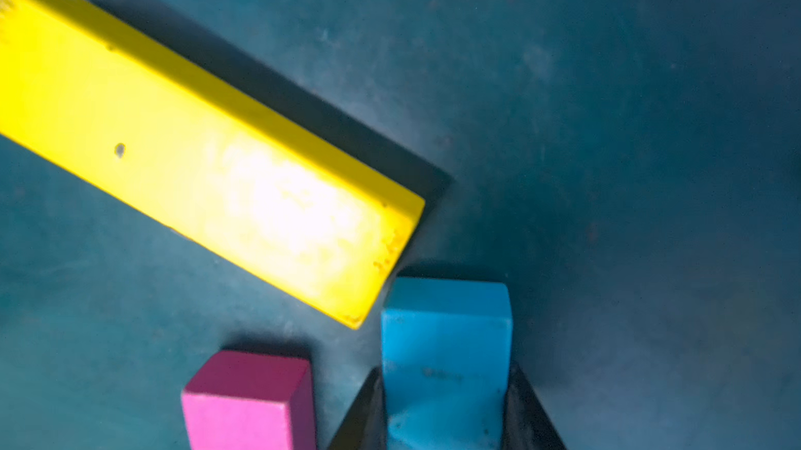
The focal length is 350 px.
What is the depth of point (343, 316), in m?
0.077
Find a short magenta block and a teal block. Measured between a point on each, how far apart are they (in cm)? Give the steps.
Short magenta block: pixel (249, 393), depth ≈ 8.8 cm
Teal block: pixel (444, 320), depth ≈ 7.7 cm
Difference in the image plane ≈ 5.4 cm
Depth difference = 8.8 - 7.7 = 1.1 cm
Total distance = √(difference in the image plane² + depth difference²) = √(5.4² + 1.1²) = 5.5 cm
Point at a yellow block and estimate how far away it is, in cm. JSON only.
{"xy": [92, 95], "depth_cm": 6.8}
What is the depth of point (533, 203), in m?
0.083
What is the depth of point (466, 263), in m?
0.089
